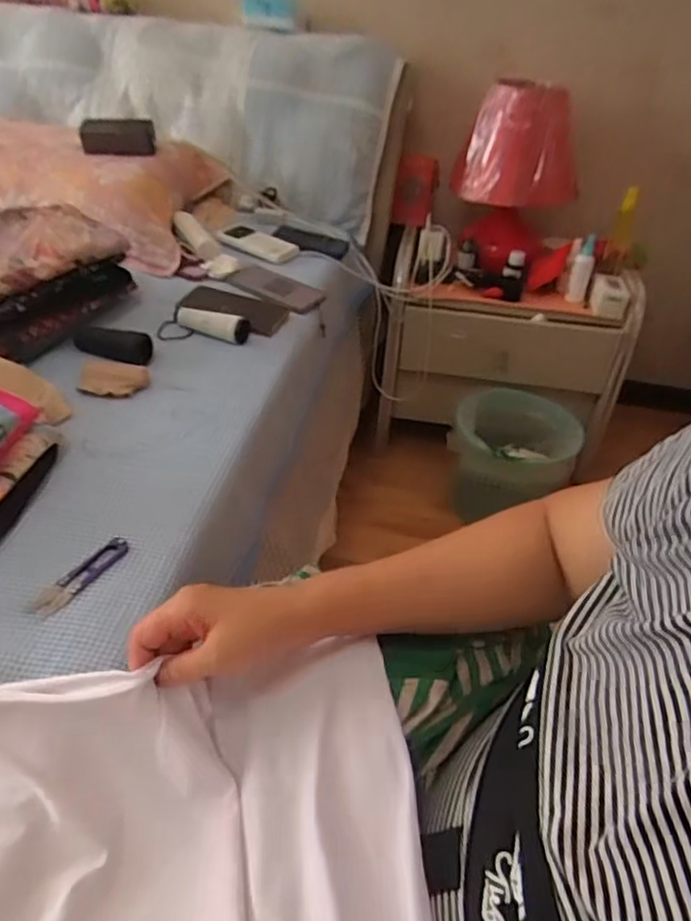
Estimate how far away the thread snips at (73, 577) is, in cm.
55.1
